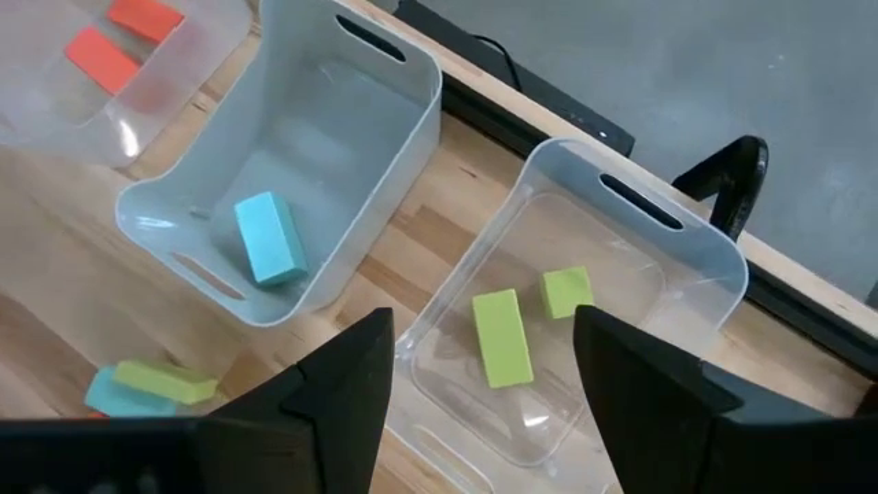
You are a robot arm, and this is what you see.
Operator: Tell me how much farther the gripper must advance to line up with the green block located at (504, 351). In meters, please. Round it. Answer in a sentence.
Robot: Along the gripper's pointing direction, the green block located at (504, 351) lies ahead of the fingertips by 0.15 m.
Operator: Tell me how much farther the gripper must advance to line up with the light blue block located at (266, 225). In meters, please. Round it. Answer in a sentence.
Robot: Along the gripper's pointing direction, the light blue block located at (266, 225) lies ahead of the fingertips by 0.20 m.
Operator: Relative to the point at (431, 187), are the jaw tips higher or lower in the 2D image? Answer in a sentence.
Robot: The jaw tips are lower in the 2D image.
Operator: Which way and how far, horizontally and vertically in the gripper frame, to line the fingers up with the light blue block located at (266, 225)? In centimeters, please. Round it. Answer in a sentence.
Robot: The sideways and vertical offset from the gripper's axis to the light blue block located at (266, 225) is 14 cm to the left and 4 cm down.
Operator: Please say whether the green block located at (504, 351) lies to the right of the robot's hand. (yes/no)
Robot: yes
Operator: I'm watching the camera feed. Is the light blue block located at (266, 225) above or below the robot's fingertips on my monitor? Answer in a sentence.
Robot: The light blue block located at (266, 225) appears above the robot's fingertips in the frame.
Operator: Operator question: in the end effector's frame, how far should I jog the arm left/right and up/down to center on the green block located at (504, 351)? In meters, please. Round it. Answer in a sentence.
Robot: To center the green block located at (504, 351) on the tool axis, the gripper moves 0.03 m to the right and 0.11 m down.
